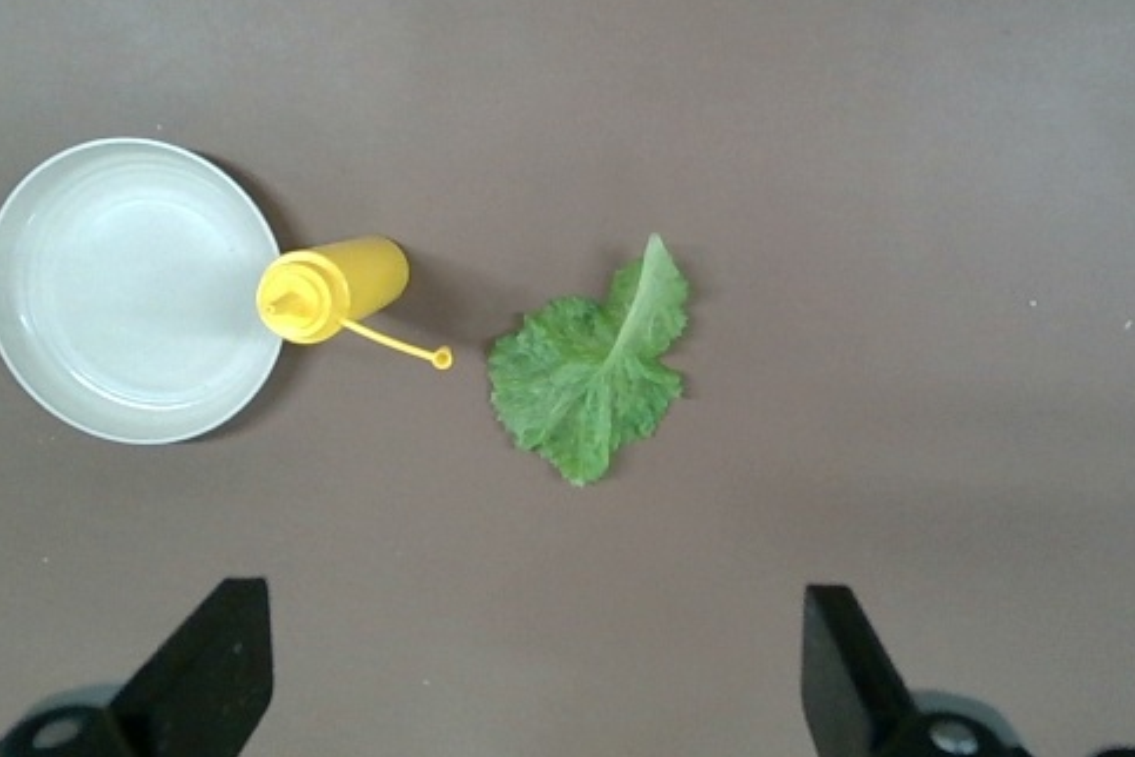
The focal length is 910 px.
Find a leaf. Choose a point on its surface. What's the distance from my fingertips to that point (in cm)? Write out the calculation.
Where the fingertips would meet: pixel (544, 605), depth ≈ 16.4 cm
Leaf: pixel (581, 386), depth ≈ 59.2 cm
Ahead = object depth − fingertip depth = 59.2 − 16.4 = 42.8 cm
Right of the fingertips ≈ -0.4 cm
Down from the fingertips ≈ 1.3 cm
Total distance = √(ahead² + right² + down²) = √(42.8² + (-0.4)² + 1.3²) = 42.8 cm
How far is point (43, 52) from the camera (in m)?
0.588
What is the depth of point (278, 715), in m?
0.639
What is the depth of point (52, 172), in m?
0.579
